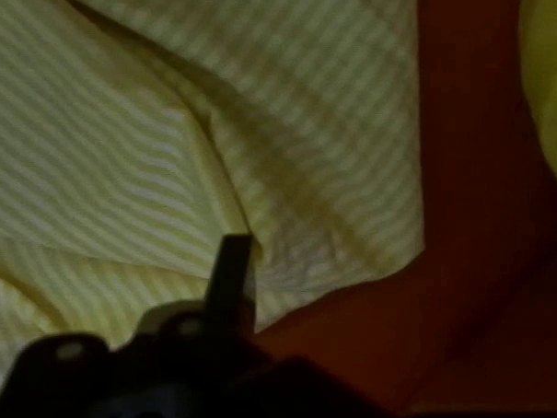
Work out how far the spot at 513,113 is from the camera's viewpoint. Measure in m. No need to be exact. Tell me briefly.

Somewhere near 0.33m.

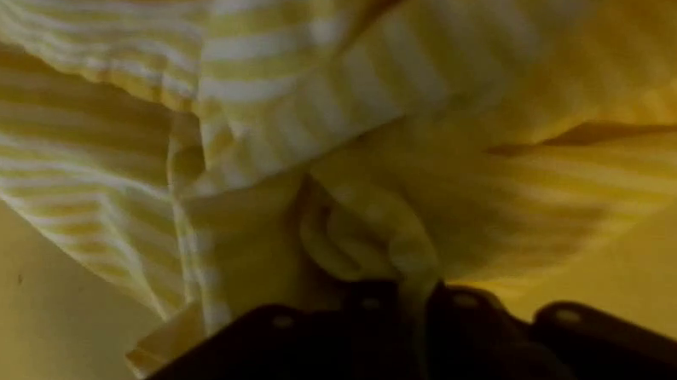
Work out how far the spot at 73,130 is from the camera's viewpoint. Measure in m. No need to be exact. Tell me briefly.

Somewhere near 0.14m.

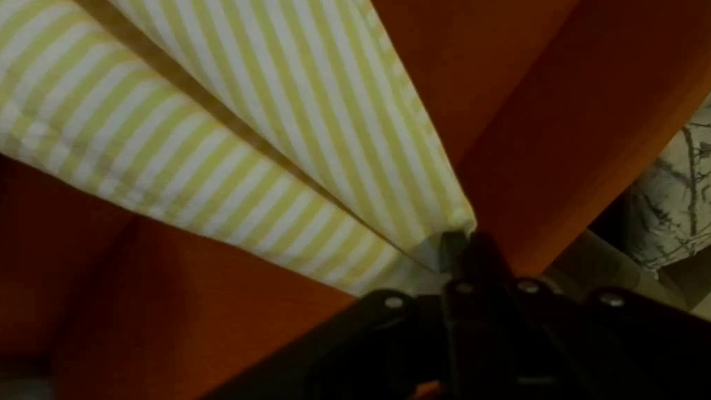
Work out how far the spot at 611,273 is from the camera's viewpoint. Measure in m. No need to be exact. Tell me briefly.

Somewhere near 1.21m.

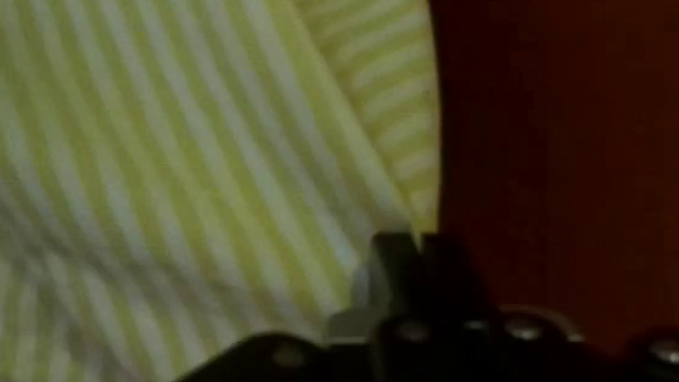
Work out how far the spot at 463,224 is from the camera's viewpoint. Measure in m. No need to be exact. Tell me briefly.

Somewhere near 0.34m.

